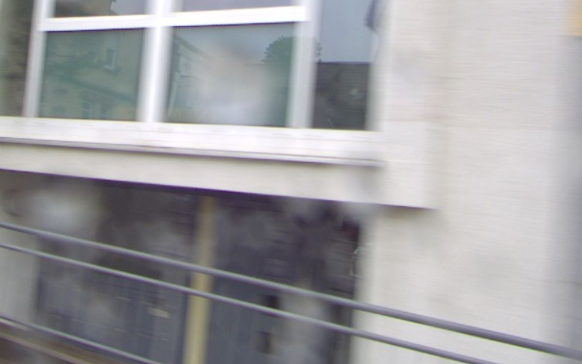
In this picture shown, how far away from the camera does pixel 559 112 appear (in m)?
5.23

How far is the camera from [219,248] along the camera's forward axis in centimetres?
712

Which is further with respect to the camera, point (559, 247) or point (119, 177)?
point (119, 177)

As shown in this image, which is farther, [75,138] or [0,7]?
[0,7]

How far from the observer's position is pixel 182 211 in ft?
29.2

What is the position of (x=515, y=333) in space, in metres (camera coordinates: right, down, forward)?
(1.53, 1.01, 5.20)

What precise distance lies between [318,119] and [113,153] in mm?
1960

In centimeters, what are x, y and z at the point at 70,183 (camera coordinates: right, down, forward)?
(-255, 2, 785)

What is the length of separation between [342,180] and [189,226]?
3.74 m

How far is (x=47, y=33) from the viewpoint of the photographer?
678 centimetres

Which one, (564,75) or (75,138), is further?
(75,138)

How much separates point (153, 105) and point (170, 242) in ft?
9.69

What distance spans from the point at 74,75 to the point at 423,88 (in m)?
3.34

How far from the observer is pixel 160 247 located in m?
8.98

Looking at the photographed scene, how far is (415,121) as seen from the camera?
5408 millimetres

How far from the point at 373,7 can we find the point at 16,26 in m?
3.86

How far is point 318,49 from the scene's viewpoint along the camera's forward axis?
5794mm

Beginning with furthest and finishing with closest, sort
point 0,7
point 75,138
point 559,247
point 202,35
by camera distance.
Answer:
point 0,7
point 75,138
point 202,35
point 559,247

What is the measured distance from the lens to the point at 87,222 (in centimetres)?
776

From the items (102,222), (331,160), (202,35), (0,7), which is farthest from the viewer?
(102,222)

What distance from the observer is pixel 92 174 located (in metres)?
6.37

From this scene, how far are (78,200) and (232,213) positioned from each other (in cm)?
259

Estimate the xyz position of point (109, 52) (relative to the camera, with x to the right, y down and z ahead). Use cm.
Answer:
(-173, -119, 647)
